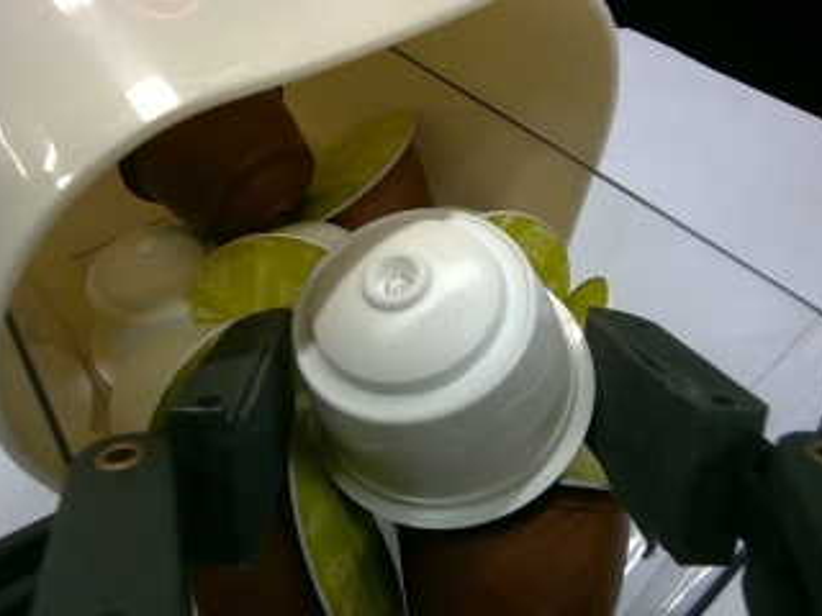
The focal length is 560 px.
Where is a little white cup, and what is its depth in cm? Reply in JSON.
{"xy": [443, 352], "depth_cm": 7.4}
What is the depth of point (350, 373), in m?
0.08
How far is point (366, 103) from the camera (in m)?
0.17
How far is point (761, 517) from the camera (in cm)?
6.5
